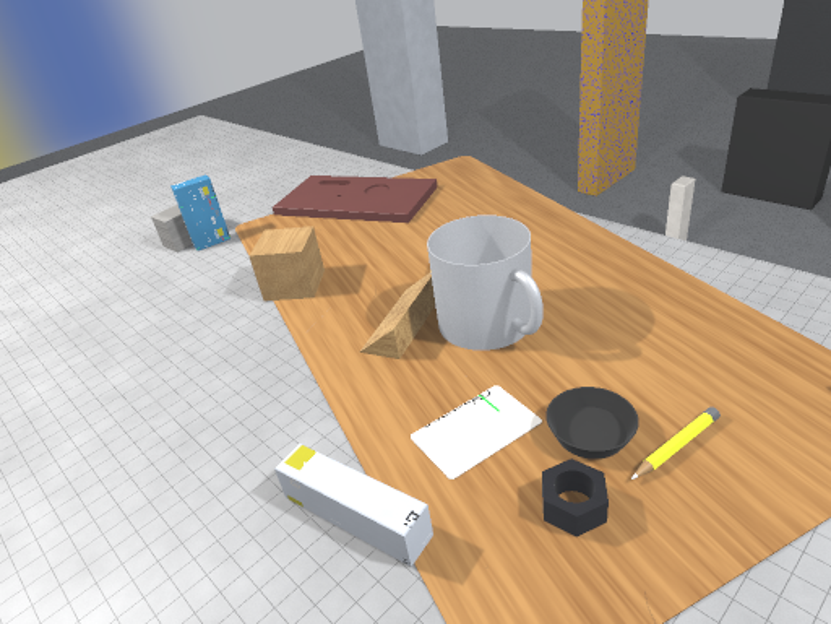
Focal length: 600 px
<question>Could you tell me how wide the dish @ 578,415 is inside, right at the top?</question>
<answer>2.4 in</answer>
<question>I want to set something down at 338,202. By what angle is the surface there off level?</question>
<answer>1°</answer>
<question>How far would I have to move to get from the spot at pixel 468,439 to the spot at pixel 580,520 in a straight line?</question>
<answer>4.2 in</answer>
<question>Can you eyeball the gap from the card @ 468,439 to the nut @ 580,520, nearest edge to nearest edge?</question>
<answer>1.8 in</answer>
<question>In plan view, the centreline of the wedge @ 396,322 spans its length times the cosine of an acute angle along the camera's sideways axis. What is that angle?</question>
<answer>67°</answer>
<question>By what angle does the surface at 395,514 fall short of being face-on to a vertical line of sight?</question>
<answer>0°</answer>
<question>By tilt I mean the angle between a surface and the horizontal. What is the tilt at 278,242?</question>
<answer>0°</answer>
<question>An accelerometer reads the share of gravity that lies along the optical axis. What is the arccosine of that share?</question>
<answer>56°</answer>
